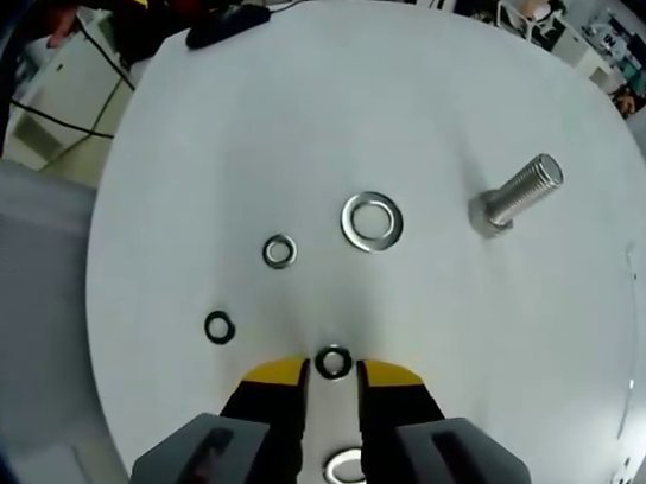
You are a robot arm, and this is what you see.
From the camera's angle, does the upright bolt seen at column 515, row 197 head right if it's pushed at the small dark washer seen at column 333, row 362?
no
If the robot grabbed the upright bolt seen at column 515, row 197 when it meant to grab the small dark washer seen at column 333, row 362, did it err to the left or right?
right
